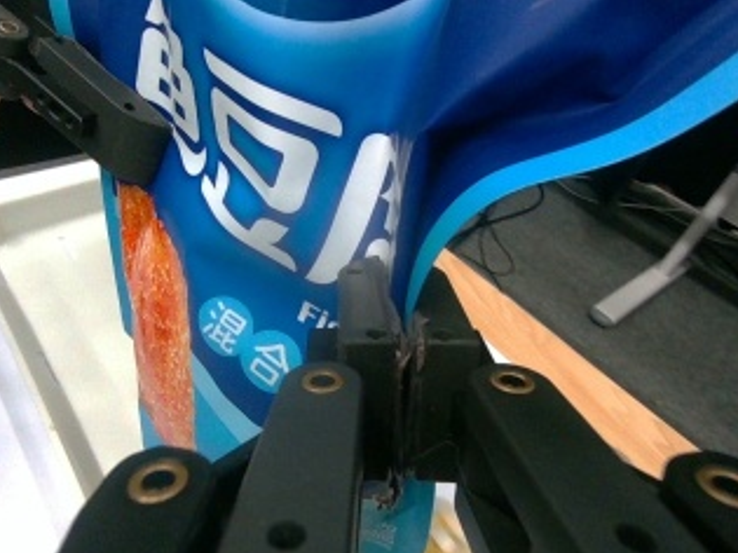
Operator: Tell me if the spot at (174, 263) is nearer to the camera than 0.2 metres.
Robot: yes
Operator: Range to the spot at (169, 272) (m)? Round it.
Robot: The depth is 0.13 metres.
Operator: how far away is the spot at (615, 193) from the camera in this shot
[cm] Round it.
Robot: Estimated at 177 centimetres.
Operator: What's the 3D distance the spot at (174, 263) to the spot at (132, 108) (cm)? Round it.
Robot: Around 4 centimetres, point to point.
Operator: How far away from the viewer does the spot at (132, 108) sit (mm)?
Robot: 130 millimetres or so.
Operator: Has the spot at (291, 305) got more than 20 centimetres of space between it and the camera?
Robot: no
